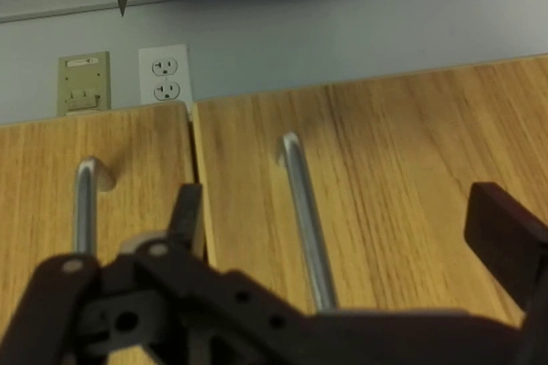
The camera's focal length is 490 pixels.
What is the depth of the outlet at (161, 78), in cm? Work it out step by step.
Actual size ~ 6.7 cm
Opposite edges: (140, 80), (190, 77)
Size in pixels = sqrt((190 - 140)**2 + (80 - 77)**2) = 50 px
Distance = focal length * actual size / size in pixels = 490 * 6.7 / 50 = 65.7 cm
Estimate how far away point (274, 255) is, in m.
0.20
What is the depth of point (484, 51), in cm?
65.3
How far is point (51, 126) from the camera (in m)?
0.22
